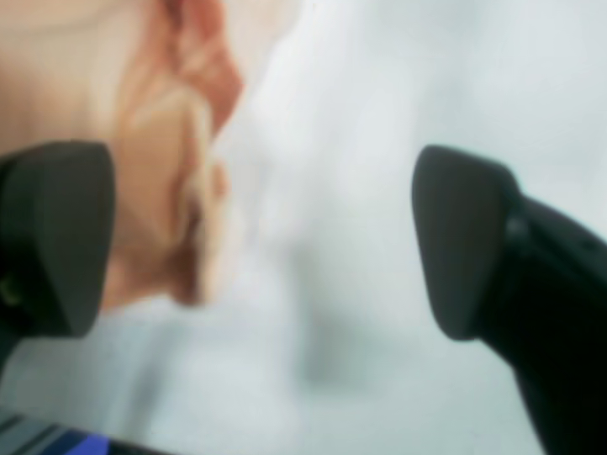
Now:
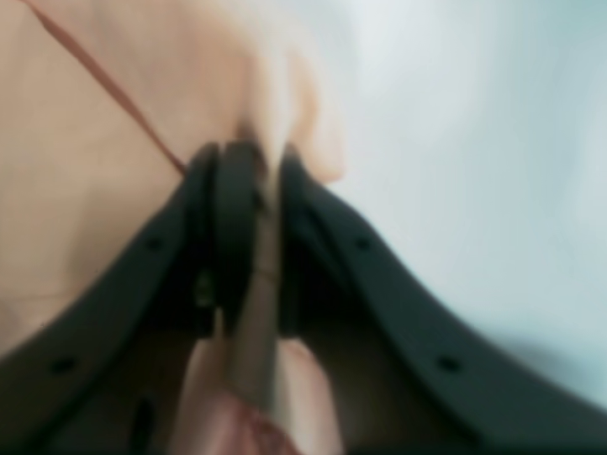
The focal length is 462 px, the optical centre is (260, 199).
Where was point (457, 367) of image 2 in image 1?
on the gripper
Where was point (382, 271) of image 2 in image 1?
on the gripper
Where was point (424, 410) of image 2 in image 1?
on the gripper
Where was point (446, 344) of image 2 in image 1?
on the gripper
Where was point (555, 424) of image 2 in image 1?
on the gripper
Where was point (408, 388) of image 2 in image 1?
on the gripper
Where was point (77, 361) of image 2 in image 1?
on the gripper
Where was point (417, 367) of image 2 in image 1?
on the gripper
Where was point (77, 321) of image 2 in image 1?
on the gripper
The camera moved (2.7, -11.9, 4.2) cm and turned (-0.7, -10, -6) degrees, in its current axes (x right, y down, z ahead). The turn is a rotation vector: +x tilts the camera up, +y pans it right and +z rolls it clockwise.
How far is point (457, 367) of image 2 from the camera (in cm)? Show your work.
In image 1: it moves with the camera, so can't triangulate
Depth ≈ 5.8 cm
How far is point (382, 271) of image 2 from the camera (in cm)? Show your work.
In image 1: it moves with the camera, so can't triangulate
Depth ≈ 7.7 cm
